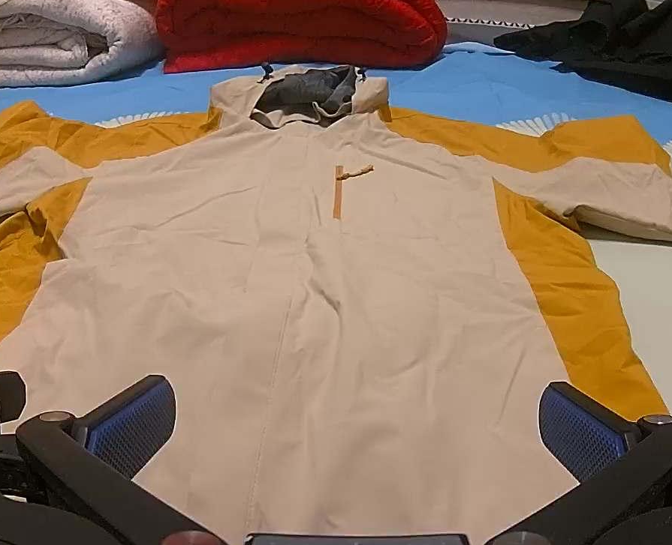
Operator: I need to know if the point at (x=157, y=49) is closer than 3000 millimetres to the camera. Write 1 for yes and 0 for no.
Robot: 1
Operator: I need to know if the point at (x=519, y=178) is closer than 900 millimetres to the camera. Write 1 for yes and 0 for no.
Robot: 1
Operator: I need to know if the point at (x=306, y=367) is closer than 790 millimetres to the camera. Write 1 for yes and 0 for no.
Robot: 1
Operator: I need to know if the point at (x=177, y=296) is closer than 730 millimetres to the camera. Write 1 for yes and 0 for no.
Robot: 1
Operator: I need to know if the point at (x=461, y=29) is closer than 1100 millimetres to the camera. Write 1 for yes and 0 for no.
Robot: 0
